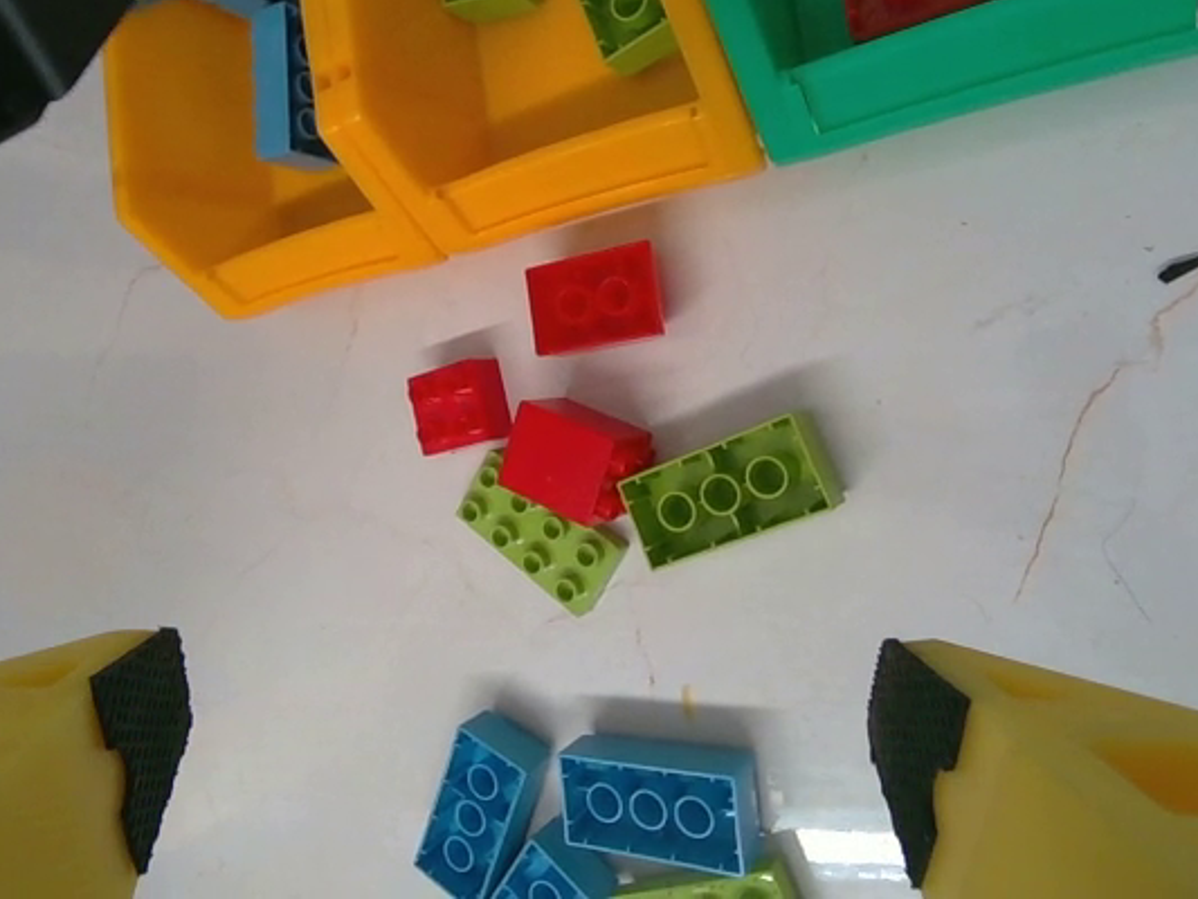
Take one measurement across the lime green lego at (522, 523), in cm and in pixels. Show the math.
Real size: about 6.3 cm
Edge pixels: (473, 487), (605, 584)
Size in pixels = sqrt((605 - 473)^2 + (584 - 487)^2) = 164 px
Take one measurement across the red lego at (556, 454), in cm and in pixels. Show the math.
Real size: about 4.0 cm
Edge pixels: (514, 438), (620, 480)
Size in pixels = sqrt((620 - 514)^2 + (480 - 438)^2) = 114 px
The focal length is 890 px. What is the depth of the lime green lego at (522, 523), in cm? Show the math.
Depth = focal length * real size / size in pixels = 890 * 6.3 / 164 = 34.2 cm
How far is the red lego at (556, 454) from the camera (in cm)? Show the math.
Depth = focal length * real size / size in pixels = 890 * 4.0 / 114 = 31.2 cm
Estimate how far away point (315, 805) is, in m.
0.398
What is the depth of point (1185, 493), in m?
0.234
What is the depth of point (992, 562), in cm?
25.8
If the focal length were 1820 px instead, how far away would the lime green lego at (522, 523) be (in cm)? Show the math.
Depth = focal length * real size / size in pixels = 1820 * 6.3 / 164 = 69.9 cm
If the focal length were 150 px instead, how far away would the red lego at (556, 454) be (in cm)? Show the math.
Depth = focal length * real size / size in pixels = 150 * 4.0 / 114 = 5.3 cm
